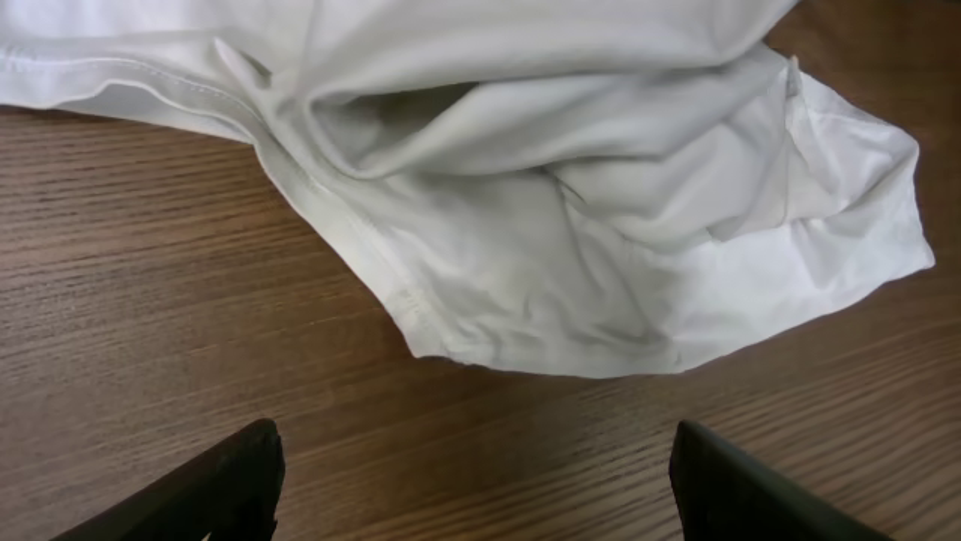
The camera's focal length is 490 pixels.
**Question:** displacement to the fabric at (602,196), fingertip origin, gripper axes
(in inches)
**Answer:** 2.2 inches right, 0.3 inches up and 5.6 inches forward

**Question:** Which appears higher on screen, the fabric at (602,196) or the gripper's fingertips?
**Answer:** the fabric at (602,196)

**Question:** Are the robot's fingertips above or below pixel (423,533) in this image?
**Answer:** above

